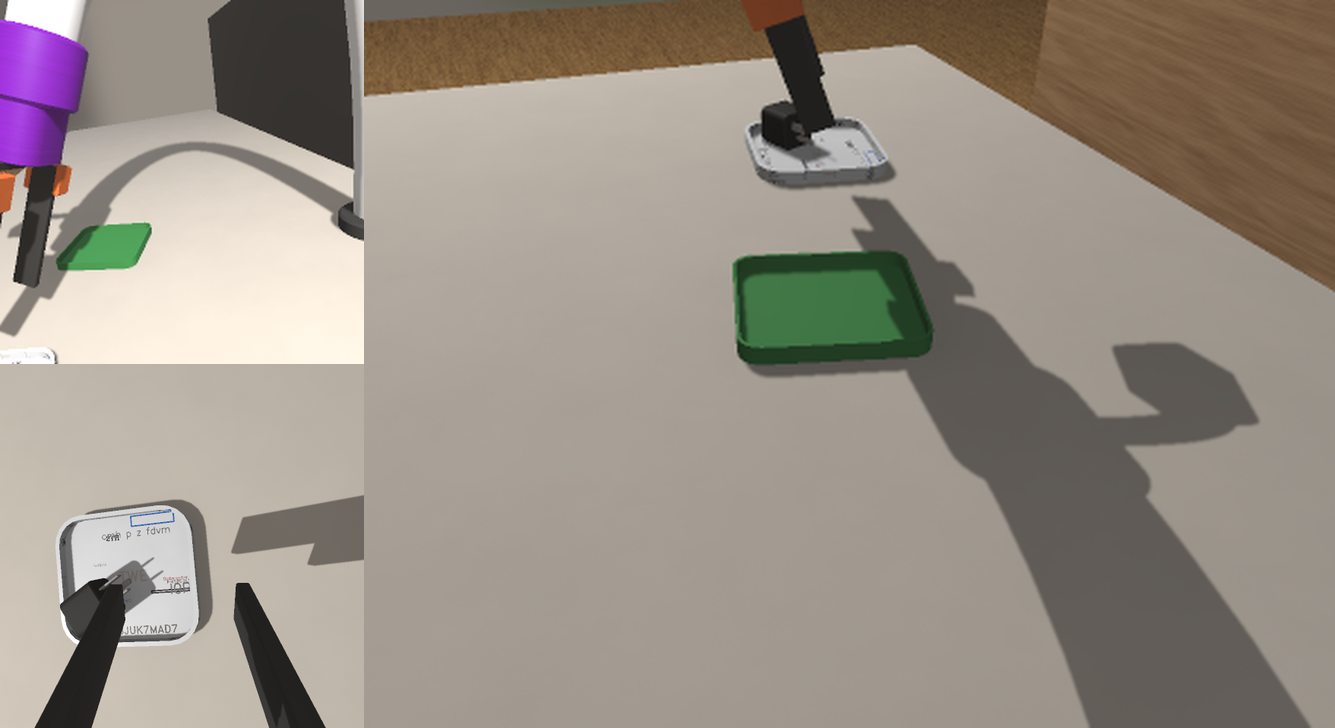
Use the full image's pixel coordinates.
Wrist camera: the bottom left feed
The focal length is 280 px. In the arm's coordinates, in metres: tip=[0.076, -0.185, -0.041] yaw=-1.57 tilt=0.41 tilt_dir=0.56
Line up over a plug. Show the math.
Plug: at (87, 603)
Spot straight below the gripper: (196, 588)
Error right in the picture ≈ -0.075 m
Error up in the picture ≈ -0.009 m
Picture right, in the arm's axes = (cos(yaw), sin(yaw)) = (cos(-1.57), sin(-1.57)) = (0.001, -1.000)
Picture up, in the arm's axes = (-sin(yaw), cos(yaw)) = (1.000, 0.001)
Move = error right × picture right + error up × picture up = -0.075 × (0.001, -1.000) + (-0.009) × (1.000, 0.001) = (-0.009, 0.075) m
Goal = tip + move = (0.076, -0.185) + (-0.009, 0.075) = (0.067, -0.110) m
Distance to move = √((-0.009)² + 0.075²) = 0.076 m
Lined up already (within 0.02 m)? 0.076 ≥ 0.02, so no
